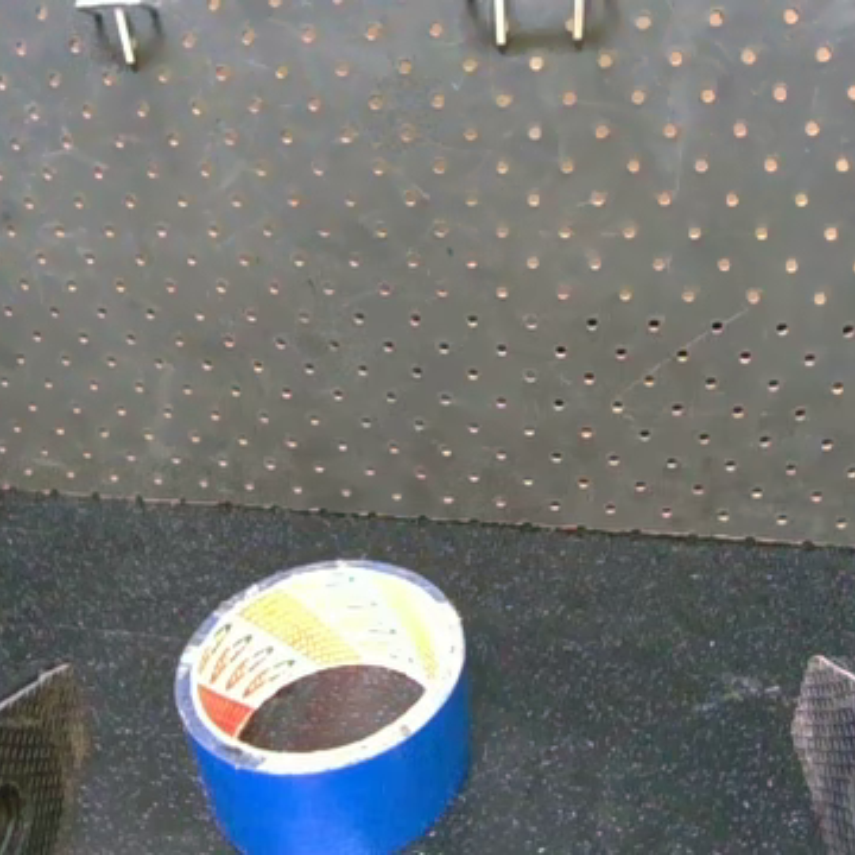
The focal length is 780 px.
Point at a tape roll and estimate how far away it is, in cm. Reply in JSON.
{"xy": [319, 675], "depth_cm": 30.4}
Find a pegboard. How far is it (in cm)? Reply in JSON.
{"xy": [732, 274], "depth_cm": 31.2}
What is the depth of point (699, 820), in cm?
24.6
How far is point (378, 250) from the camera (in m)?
0.335
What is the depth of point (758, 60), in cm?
27.9
